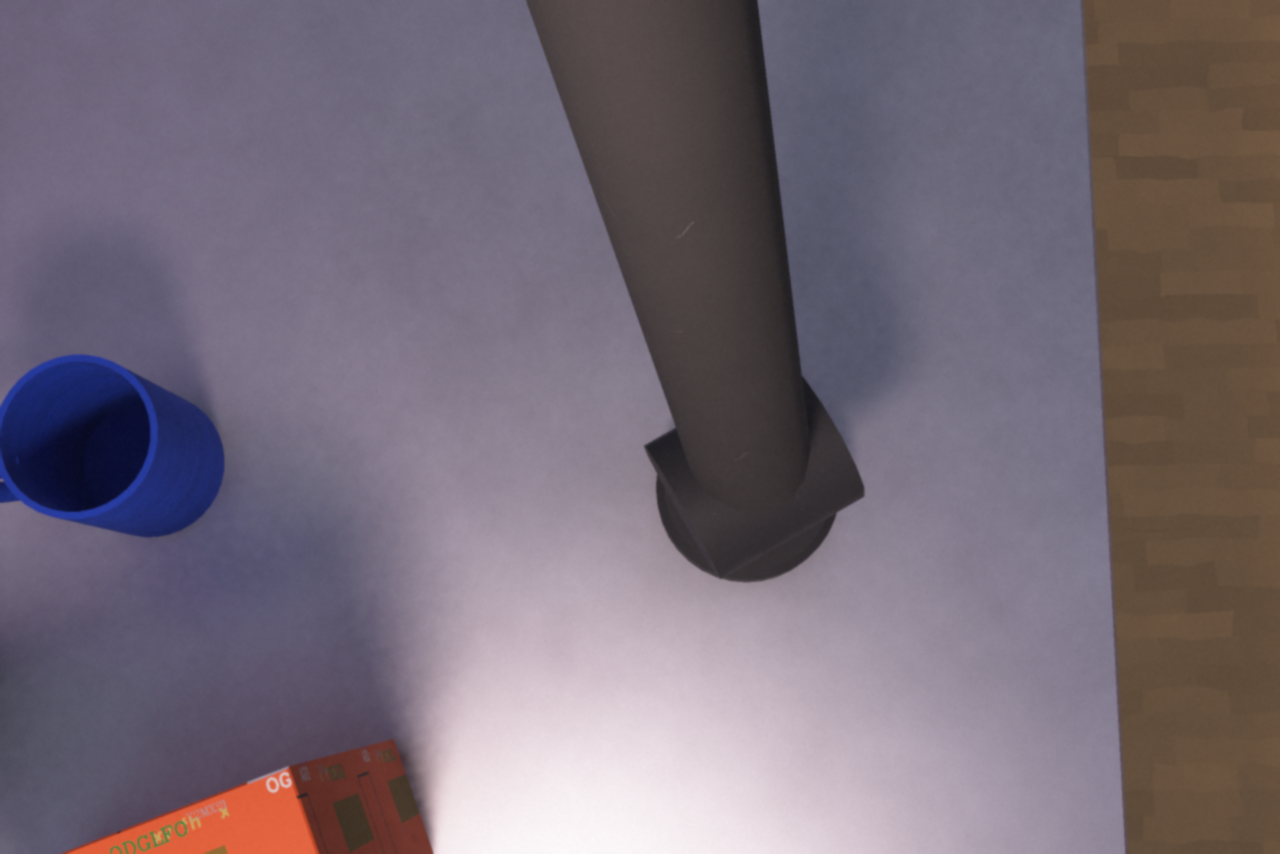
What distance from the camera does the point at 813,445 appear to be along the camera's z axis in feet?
2.232

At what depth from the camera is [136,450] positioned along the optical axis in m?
0.814

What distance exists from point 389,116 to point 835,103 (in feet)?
0.722

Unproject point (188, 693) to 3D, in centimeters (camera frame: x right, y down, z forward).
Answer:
(-21.3, 12.6, 80.2)

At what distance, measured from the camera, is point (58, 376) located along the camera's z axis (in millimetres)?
734

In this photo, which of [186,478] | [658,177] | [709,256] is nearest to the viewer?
[658,177]

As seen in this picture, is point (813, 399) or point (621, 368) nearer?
point (813, 399)

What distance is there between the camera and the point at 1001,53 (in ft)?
2.736

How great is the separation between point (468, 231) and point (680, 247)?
403mm

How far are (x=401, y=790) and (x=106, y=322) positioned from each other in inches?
10.66

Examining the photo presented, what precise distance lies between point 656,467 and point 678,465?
25 millimetres

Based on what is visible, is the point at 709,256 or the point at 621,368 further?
the point at 621,368

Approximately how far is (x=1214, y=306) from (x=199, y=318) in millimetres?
1211

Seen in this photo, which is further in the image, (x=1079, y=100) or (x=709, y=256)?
(x=1079, y=100)

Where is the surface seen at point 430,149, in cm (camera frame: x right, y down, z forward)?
(-10.3, -13.7, 83.5)

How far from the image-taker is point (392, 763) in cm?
77.0

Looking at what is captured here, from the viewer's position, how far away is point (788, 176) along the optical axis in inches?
32.61

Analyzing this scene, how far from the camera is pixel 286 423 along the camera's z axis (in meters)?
0.818

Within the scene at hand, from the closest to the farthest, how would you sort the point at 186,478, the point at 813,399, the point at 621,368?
the point at 813,399, the point at 186,478, the point at 621,368

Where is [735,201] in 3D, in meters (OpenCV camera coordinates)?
(0.024, -0.057, 0.425)

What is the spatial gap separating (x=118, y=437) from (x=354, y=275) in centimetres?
13.7

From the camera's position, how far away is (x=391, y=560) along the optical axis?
0.808m

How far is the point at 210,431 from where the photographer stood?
80.3 cm
